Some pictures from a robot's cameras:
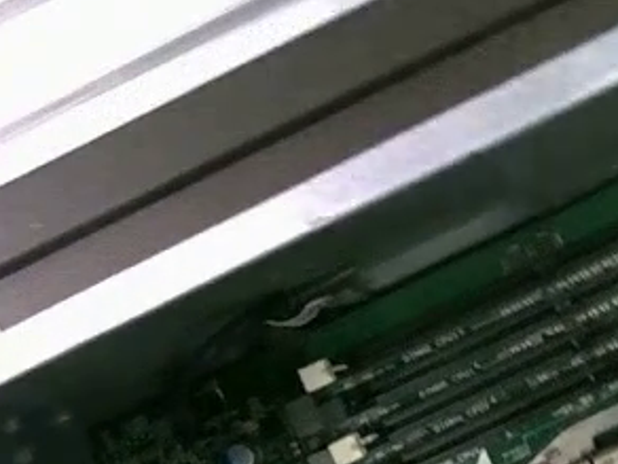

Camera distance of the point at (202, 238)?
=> roughly 8.8 centimeters
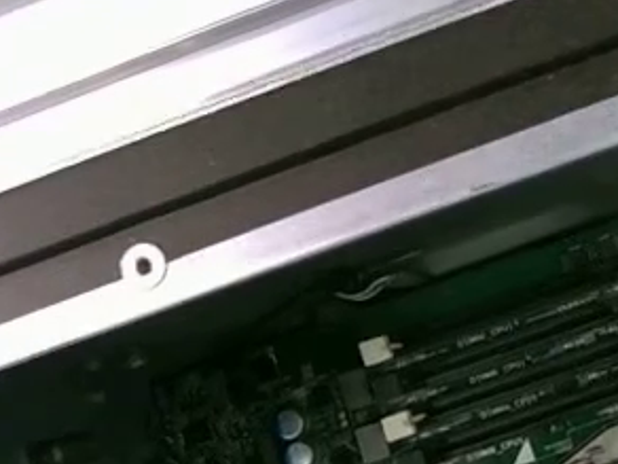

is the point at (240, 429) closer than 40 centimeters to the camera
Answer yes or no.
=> yes
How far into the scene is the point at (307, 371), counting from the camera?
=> roughly 24.2 centimeters
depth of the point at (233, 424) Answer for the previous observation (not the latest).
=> roughly 23.9 centimeters
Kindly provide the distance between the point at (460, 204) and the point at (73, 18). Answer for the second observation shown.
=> roughly 24.5 centimeters
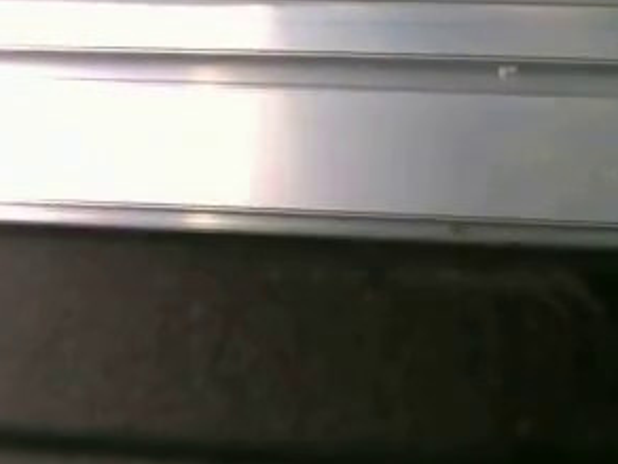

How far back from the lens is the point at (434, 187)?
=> roughly 21.7 centimeters
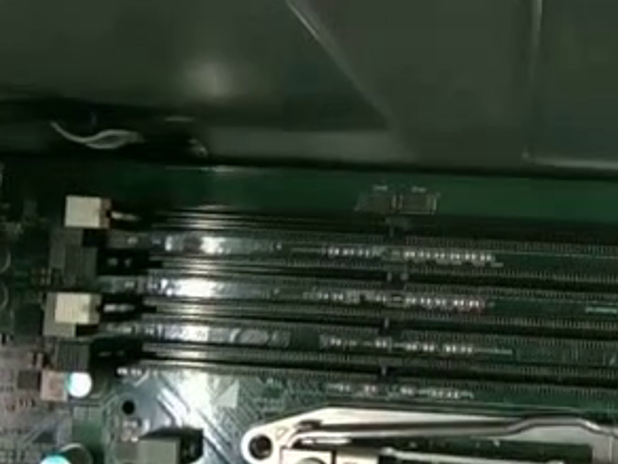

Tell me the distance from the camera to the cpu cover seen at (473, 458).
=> roughly 17.6 centimeters
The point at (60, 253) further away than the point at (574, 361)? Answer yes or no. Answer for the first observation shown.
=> no
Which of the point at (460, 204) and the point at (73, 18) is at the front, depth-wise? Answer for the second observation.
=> the point at (460, 204)
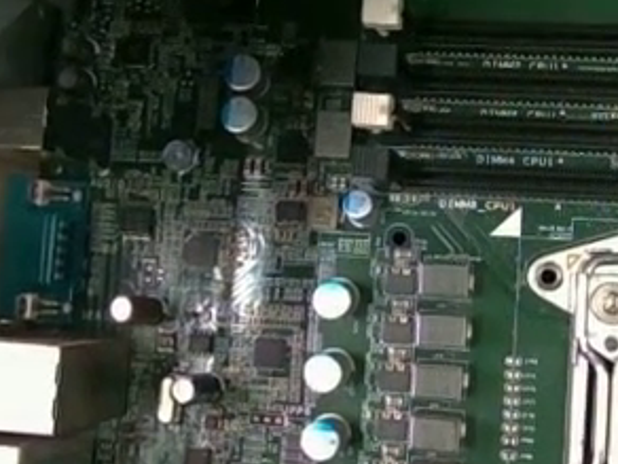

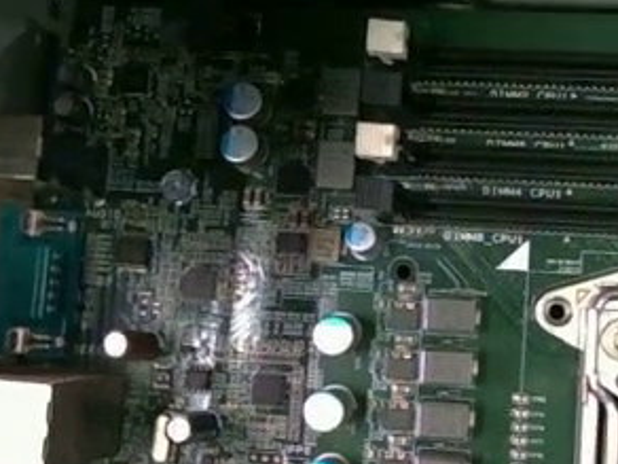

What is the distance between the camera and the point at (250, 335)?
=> roughly 18.0 centimeters
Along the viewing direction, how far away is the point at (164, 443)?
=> roughly 17.9 centimeters
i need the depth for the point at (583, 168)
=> roughly 16.5 centimeters
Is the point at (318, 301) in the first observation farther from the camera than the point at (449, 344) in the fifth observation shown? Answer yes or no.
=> yes
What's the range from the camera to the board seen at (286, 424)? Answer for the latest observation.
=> roughly 17.6 centimeters
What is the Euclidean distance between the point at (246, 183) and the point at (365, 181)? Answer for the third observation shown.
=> roughly 3.2 centimeters
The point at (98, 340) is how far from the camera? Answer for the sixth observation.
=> roughly 18.7 centimeters
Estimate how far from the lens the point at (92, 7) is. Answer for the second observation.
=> roughly 30.2 centimeters
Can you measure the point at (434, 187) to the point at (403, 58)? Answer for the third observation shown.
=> roughly 3.4 centimeters
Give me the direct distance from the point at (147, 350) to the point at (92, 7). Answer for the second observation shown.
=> roughly 15.1 centimeters
